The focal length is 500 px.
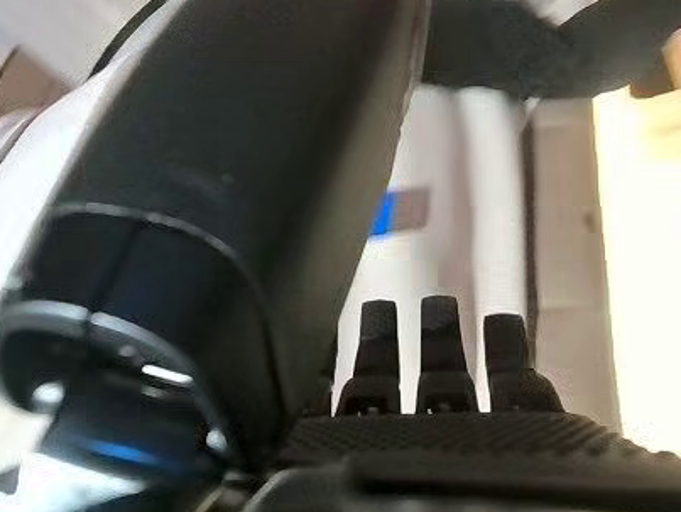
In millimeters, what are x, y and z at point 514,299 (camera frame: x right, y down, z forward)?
(160, 39, 460)

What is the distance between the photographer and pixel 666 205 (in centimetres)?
71.6

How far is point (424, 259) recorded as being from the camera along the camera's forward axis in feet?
1.370

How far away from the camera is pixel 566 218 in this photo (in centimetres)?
52.2

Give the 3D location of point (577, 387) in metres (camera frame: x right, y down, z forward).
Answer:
(0.208, 0.115, 0.436)

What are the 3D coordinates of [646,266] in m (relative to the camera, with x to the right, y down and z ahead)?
(0.425, 0.013, 0.694)

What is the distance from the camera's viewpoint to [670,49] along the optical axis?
55.8cm

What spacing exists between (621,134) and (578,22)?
20.1 centimetres

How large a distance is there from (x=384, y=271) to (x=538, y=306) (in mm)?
174

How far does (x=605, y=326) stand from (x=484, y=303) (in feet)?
0.408

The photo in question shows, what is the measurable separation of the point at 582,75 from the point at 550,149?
10.8cm

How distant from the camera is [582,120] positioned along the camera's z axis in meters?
0.595

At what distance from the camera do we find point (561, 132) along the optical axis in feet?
1.918

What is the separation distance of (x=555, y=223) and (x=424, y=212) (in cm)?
16.6

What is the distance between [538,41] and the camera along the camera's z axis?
583mm

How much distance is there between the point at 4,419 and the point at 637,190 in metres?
0.839

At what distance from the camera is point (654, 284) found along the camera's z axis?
0.676 m

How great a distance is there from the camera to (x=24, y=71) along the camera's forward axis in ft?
7.751
